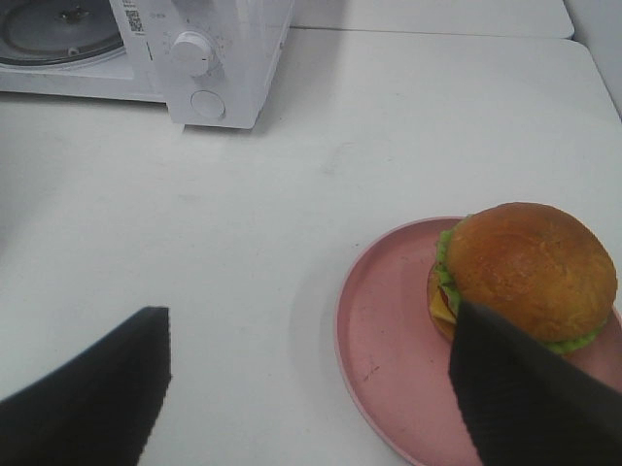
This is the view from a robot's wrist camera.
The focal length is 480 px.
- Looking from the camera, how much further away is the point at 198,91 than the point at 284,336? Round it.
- about 11 cm
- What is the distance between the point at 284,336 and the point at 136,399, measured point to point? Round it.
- about 30 cm
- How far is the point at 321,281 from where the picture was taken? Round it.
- about 42 cm
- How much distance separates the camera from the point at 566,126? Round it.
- about 55 cm
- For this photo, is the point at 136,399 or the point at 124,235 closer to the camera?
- the point at 136,399
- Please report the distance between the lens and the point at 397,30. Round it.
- about 69 cm
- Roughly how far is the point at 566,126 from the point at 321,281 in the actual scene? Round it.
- about 34 cm
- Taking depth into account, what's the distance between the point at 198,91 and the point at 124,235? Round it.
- about 16 cm
